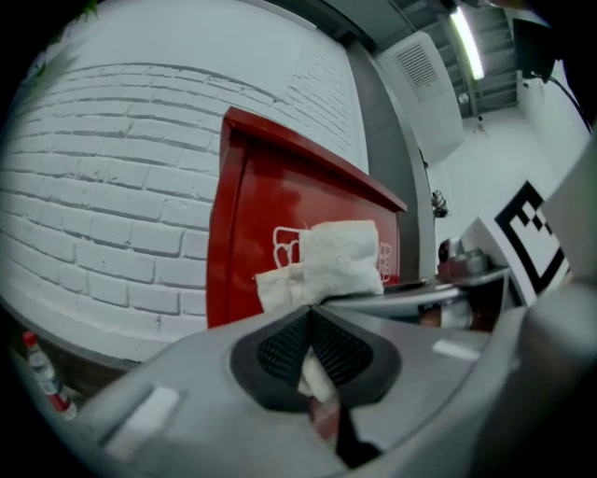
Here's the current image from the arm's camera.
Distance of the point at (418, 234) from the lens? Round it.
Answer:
15 inches
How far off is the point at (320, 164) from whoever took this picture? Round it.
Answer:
6 inches
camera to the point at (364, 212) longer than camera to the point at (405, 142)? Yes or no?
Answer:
No
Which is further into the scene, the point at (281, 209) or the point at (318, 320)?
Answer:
The point at (281, 209)
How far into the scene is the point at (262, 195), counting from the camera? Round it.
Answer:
5 inches
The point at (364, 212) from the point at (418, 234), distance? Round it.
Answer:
14 inches
